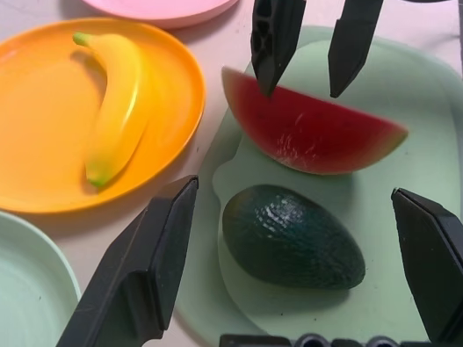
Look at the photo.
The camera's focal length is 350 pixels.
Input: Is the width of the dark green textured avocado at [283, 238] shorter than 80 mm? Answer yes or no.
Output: Yes.
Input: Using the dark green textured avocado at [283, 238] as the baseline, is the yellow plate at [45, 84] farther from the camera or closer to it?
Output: farther
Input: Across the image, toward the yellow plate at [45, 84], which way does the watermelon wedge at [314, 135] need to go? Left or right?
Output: left
